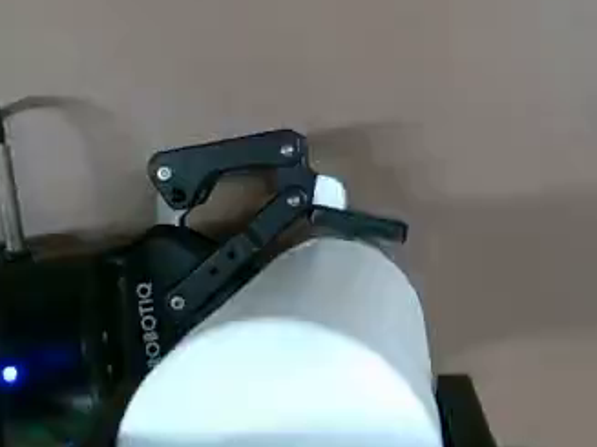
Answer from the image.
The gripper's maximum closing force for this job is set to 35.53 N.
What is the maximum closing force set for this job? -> 35.53 N
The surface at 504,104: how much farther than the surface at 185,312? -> Roughly 4.3 cm
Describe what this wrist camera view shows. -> A black robotic gripper comes in from the left and bottom of the view, with a large, rounded white object between its fingers. The background is a plain brownish surface with soft shadows, and a small blue light glows at the lower left.
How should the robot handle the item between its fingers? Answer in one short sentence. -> Hold it with a gentle, steady grip and move it slowly so it doesn't slip or get crushed.
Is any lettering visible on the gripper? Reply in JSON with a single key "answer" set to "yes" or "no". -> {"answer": "yes"}
